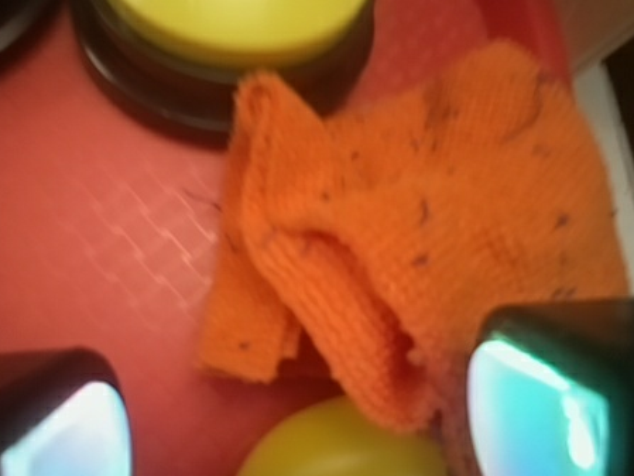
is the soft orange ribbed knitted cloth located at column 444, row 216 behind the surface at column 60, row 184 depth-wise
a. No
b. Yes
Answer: a
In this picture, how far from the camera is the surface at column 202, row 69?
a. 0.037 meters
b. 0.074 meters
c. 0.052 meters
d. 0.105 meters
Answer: d
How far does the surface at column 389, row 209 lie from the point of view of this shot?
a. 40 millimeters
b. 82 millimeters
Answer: b
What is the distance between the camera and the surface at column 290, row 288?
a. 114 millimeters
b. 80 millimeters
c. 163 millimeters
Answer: b
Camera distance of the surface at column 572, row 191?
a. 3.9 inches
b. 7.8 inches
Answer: a
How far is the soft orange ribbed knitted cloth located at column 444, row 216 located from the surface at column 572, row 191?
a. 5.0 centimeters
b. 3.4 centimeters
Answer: b
